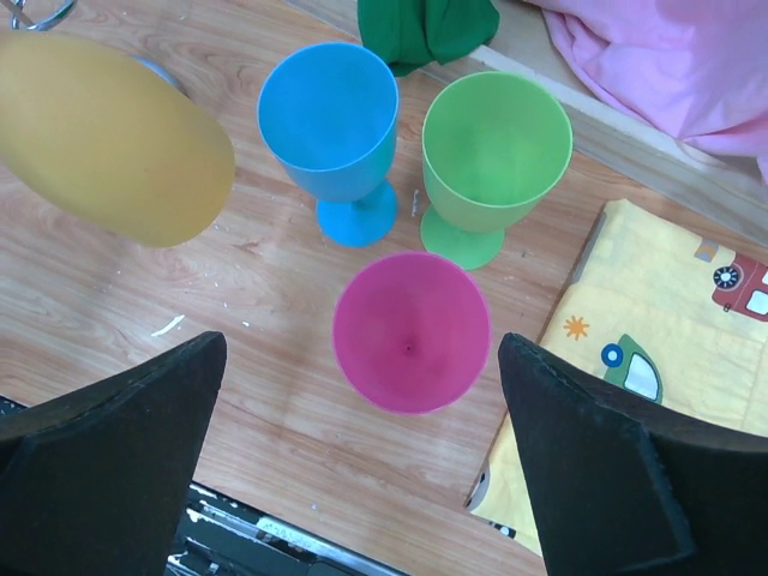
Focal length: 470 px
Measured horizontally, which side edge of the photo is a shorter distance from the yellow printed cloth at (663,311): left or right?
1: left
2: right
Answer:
2: right
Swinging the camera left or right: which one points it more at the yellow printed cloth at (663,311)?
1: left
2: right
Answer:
2: right
